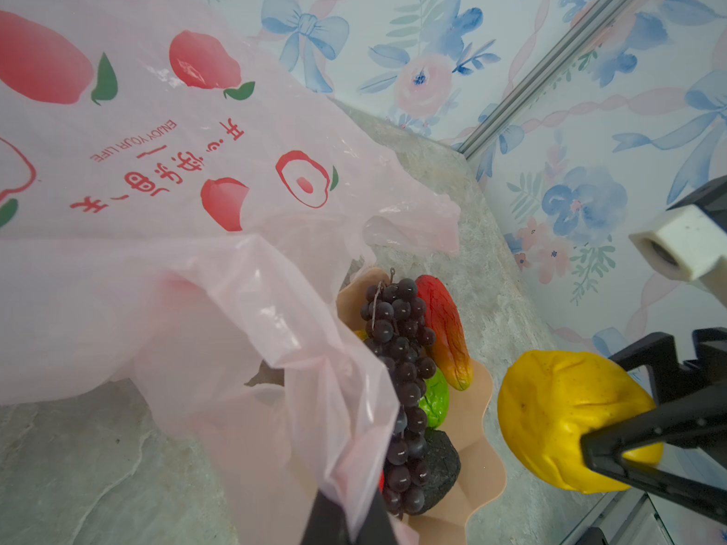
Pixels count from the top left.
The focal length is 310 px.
(1) Is the point at (370, 411) farther from the camera than the point at (206, 525), or is it the other way around?
A) the point at (370, 411) B) the point at (206, 525)
Solution: B
(2) How far into the scene is the point at (539, 289), counting from the camera?
A) 28.3 inches B) 48.1 inches C) 81.8 inches D) 16.7 inches
Solution: A
(3) Depth of the point at (656, 133) from the viewer?
A) 11.4 inches B) 22.6 inches
Solution: B
(4) Need depth of the point at (670, 125) from the camera.
A) 73.7 inches B) 40.3 inches C) 22.0 inches D) 134.7 inches
Solution: C
(5) Could you check if the point at (616, 30) is closer to the camera than 20 inches?
A) Yes B) No
Solution: B
(6) From this vantage point, how far off is the point at (73, 449)?
A) 7.8 inches B) 2.6 inches C) 4.5 inches
Solution: A
(7) What's the length of the vector from the point at (670, 125) to the point at (370, 411)?
A) 114.0 inches B) 15.2 inches C) 29.8 inches D) 58.3 inches
Solution: C
